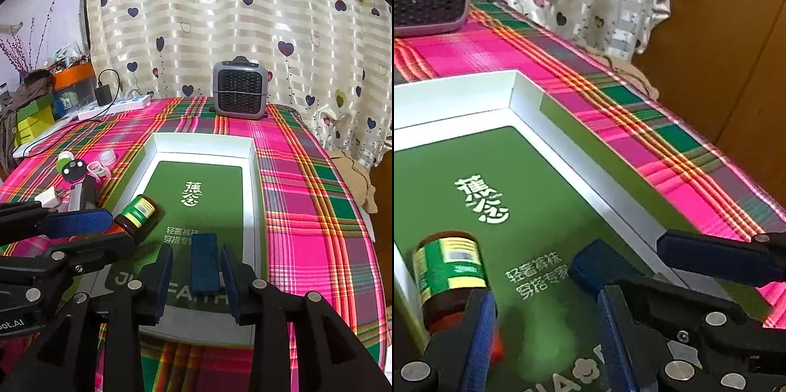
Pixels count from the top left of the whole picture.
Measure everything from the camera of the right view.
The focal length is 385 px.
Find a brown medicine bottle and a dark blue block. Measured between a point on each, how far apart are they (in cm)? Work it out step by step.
Brown medicine bottle: pixel (449, 282), depth ≈ 14.8 cm
Dark blue block: pixel (597, 265), depth ≈ 18.7 cm
Offset in the image plane ≈ 6.4 cm
Depth offset = 18.7 − 14.8 = 3.9 cm
Straight-line distance = √(offset in the image plane² + depth offset²) = √(6.4² + 3.9²) = 7.5 cm
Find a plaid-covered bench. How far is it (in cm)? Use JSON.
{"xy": [669, 149], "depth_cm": 31.4}
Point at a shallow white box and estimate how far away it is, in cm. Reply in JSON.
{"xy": [420, 99], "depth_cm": 24.8}
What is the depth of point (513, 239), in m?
0.208
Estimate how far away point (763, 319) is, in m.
0.167
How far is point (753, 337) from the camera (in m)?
0.098
